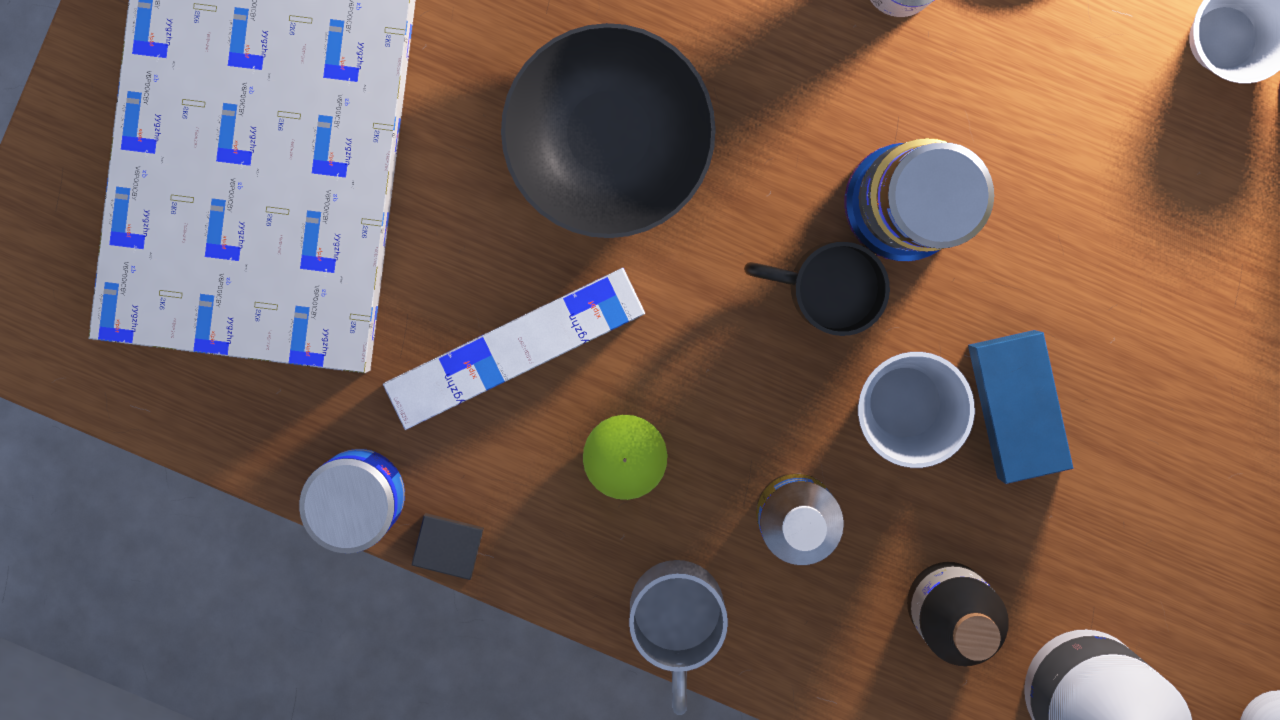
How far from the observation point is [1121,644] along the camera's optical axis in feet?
8.463

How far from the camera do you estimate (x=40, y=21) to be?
11.662ft

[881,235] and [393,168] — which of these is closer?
[881,235]

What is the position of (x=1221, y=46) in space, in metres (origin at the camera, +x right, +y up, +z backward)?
(0.421, 0.227, -2.616)

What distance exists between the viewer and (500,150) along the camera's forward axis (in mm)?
2623

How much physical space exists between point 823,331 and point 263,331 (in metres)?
0.398

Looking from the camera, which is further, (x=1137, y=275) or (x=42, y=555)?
(x=42, y=555)

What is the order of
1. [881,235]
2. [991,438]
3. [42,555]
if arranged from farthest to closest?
[42,555] → [991,438] → [881,235]

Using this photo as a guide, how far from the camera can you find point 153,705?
140.23 inches

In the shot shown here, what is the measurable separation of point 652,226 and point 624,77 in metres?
0.120

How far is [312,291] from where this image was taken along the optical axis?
257.1cm

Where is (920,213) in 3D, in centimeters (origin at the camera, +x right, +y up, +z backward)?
(17.5, 9.1, -224.8)

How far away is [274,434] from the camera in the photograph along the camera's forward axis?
263.0 cm

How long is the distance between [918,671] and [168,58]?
700mm

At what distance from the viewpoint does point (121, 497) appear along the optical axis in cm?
357.1

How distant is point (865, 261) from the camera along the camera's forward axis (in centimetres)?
262.2

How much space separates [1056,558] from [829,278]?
10.36 inches
